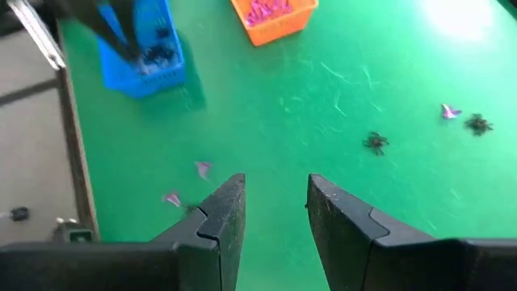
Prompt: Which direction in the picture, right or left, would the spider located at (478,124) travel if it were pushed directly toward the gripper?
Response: Left.

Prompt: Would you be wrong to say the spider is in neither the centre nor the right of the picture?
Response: Yes.

